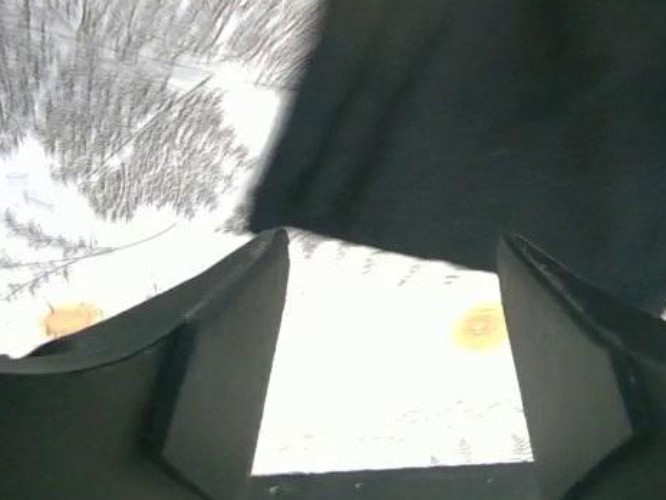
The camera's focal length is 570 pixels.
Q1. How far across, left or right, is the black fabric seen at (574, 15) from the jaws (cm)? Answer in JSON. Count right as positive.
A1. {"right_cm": 5.9}

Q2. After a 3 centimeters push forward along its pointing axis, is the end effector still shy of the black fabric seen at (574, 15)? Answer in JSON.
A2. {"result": true}

